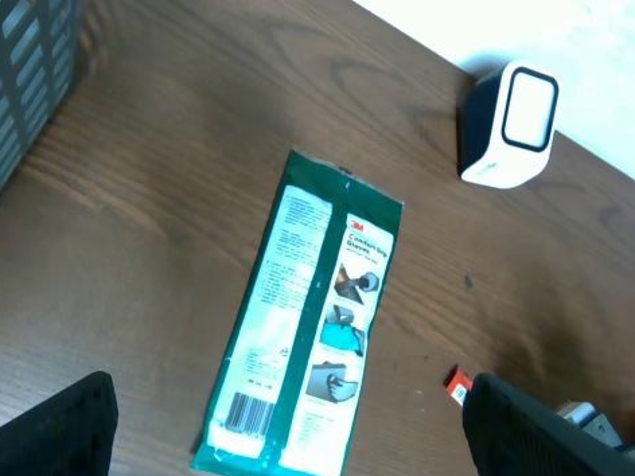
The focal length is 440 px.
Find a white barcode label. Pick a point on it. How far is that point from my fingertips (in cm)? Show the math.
Where the fingertips would meet: pixel (283, 397), depth: about 9.5 cm
White barcode label: pixel (249, 416), depth: about 36.6 cm
Ahead = object depth - fingertip depth = 36.6 - 9.5 = 27.1 cm
Right of the fingertips: about -3.1 cm
Down from the fingertips: about 11.2 cm
Straight-line distance = sqrt(ahead^2 + right^2 + down^2) = sqrt(27.1^2 + (-3.1)^2 + 11.2^2) = 29.5 cm
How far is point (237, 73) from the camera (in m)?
0.437
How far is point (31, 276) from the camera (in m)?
0.338
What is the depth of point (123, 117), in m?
0.388
